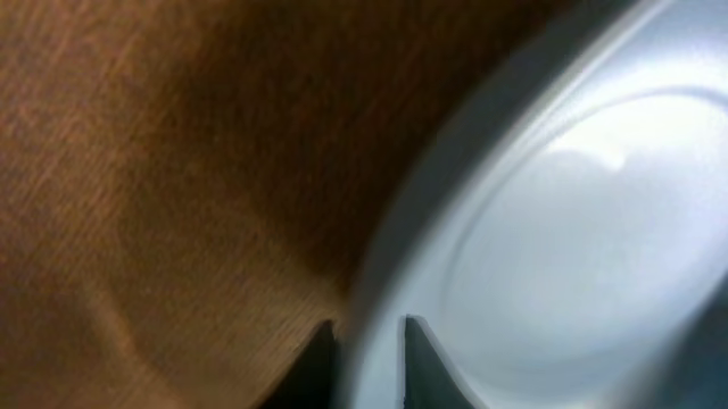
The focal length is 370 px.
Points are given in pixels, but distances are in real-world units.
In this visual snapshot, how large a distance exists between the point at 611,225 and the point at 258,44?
11.0cm

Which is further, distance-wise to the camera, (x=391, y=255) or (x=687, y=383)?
(x=687, y=383)

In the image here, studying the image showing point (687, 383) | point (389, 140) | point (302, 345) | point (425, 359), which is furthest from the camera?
point (687, 383)

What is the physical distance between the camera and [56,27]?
0.067 meters

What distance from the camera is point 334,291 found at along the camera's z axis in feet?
0.351

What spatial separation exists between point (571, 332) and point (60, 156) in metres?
0.155

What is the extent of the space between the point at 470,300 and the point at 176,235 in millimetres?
83

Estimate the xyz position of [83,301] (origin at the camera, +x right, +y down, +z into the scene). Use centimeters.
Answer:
(-7.0, 2.5, 9.2)

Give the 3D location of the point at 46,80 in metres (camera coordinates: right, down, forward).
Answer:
(-0.060, -0.024, 0.070)

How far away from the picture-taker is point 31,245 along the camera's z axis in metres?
0.083

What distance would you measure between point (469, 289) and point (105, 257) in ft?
0.317

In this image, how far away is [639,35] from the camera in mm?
88

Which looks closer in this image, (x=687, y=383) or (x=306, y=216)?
(x=306, y=216)

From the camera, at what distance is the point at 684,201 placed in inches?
4.46

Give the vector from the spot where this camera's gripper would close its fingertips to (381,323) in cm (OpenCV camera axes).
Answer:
(0.7, 0.1, 1.6)

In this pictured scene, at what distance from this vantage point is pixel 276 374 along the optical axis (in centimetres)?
11.7

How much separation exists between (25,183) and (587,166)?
0.442ft

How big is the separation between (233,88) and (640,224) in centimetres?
12.3

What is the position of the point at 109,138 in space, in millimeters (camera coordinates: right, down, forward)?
(-53, -14, 77)

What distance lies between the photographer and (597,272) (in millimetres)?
118

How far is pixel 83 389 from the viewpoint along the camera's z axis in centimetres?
10.4

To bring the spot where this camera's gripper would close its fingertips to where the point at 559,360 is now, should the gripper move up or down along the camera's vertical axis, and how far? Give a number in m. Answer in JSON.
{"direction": "down", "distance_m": 0.022}

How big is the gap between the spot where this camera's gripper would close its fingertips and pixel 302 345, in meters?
0.028

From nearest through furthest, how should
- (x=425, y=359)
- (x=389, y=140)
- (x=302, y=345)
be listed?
(x=425, y=359), (x=389, y=140), (x=302, y=345)

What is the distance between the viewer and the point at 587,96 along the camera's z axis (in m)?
0.092

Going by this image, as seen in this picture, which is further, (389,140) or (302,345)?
(302,345)

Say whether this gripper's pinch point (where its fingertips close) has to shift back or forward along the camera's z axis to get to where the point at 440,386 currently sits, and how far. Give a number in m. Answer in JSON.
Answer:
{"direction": "back", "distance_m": 0.035}
